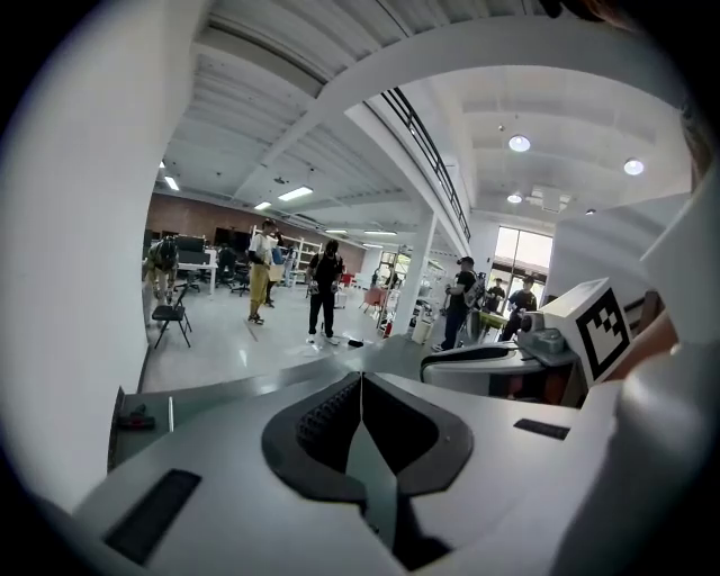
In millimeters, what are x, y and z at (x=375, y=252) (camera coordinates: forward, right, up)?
(5885, 533, 1323)

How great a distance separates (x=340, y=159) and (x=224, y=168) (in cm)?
262.5

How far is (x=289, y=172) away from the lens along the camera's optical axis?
110.25 inches

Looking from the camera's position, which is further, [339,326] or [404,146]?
[339,326]

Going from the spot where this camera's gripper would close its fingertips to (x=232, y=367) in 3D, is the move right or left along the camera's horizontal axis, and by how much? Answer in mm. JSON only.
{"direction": "left", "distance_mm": 1464}

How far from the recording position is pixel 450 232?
383.1 cm

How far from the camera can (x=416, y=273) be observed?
306.9cm

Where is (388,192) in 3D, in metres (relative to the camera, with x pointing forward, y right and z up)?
(3.049, 0.562, 1.912)

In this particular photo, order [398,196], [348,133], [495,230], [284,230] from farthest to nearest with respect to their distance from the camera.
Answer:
[495,230] → [284,230] → [398,196] → [348,133]

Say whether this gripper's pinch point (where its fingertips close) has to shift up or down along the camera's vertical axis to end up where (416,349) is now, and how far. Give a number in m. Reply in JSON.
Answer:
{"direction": "down", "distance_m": 0.927}

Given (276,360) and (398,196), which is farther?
(398,196)

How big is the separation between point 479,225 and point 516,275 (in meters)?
2.731

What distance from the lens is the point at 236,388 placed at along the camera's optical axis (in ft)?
3.382

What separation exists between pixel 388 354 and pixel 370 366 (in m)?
0.465

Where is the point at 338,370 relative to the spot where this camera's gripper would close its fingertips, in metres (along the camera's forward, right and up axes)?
(1.558, -0.237, -0.791)

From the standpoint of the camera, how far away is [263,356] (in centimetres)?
197.5

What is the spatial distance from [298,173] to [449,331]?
389.7cm

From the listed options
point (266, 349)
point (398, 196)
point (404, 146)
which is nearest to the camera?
point (404, 146)

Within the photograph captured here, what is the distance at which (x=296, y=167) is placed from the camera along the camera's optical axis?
2576 mm

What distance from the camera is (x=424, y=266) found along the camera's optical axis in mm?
3106

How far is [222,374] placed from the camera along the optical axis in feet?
4.628

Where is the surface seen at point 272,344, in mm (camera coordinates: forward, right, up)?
(2298, -1294, -816)

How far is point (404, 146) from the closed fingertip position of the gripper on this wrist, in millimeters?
2495

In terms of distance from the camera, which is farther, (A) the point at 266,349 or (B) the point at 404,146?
(A) the point at 266,349

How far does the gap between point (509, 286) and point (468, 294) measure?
635.5cm

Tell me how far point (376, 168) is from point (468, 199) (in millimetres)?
5804

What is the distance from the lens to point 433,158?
2.698m
